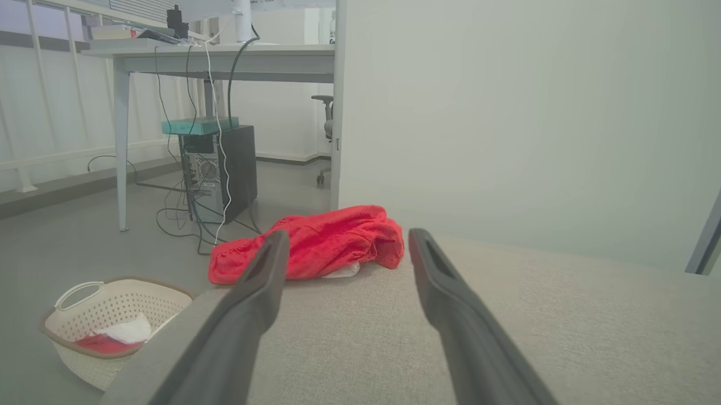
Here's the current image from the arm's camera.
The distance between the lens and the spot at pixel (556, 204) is 78.0 cm.
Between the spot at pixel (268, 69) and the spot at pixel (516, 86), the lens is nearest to the spot at pixel (516, 86).
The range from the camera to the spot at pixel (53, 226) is 132.6 cm.
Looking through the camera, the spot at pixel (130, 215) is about 156.0 cm away.
